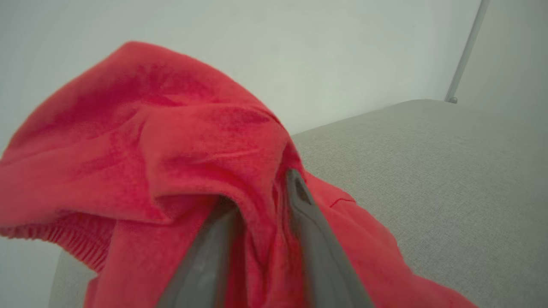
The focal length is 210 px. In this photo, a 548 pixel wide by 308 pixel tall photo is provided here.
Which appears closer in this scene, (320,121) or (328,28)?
(328,28)

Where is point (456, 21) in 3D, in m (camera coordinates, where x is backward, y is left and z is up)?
(-0.570, -0.524, 0.425)

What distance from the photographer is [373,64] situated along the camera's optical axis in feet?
1.688

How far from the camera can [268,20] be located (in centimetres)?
36.7

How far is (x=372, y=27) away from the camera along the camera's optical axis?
45.9 centimetres

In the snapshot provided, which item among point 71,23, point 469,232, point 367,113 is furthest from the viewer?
point 367,113

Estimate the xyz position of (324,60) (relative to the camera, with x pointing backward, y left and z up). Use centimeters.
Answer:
(-45.6, -10.9, 23.8)

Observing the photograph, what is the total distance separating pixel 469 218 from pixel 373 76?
0.428 metres

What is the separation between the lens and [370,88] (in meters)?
0.551

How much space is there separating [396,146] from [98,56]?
499mm

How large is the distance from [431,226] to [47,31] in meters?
0.519

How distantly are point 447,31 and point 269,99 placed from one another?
1.909 ft

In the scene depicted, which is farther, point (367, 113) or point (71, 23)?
point (367, 113)

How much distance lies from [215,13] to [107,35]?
0.519 ft

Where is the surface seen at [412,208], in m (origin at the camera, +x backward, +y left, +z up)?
(-0.252, -0.169, -0.049)

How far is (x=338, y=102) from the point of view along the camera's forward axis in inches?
21.03

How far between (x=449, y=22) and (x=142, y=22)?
75.8 centimetres

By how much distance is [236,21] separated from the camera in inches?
13.64

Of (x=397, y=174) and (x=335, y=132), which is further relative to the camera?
(x=335, y=132)

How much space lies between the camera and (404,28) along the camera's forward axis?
498 mm

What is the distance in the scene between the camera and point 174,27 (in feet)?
1.020

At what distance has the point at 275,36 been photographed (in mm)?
388

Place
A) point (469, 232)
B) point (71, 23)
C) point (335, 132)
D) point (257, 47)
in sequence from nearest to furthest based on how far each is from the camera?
point (469, 232) < point (71, 23) < point (257, 47) < point (335, 132)
